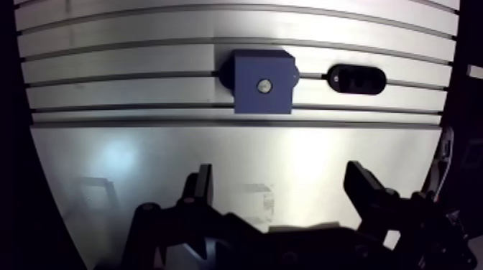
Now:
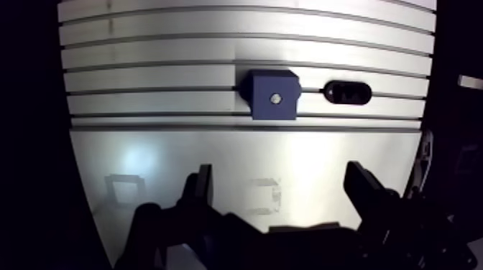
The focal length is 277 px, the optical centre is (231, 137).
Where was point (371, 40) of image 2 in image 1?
[385, 16]
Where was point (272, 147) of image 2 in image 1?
[262, 146]
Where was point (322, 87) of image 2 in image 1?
[325, 72]
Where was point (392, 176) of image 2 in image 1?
[406, 180]
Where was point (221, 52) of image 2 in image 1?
[196, 28]
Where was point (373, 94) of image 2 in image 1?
[387, 82]
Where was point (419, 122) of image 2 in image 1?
[439, 117]
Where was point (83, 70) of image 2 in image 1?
[42, 58]
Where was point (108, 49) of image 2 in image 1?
[67, 31]
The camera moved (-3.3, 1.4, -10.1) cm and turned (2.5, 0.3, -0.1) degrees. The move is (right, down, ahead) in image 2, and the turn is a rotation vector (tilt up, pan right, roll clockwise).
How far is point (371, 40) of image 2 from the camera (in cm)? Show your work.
Same point in image 1: (385, 16)
Lens distortion: too large to triangulate
Depth by eye ~ 46.5 cm
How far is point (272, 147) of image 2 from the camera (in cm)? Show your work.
Same point in image 1: (262, 146)
Lens distortion: small
Without the rotation = (262, 146) rotated by (-2.5, -0.3, 0.1) degrees = (261, 158)
Shift in x = 261 - 272 = -11 px
Pixels from centre = 261 - 231 = 30 px
Depth = (focal length * move right - pixels from centre * move ahead) / shift = (277 * (-3.3) - 30 * (-10.1)) / (-11) = (-914.1 - (-303)) / (-11) = -611.1 / (-11) = 55.6 cm
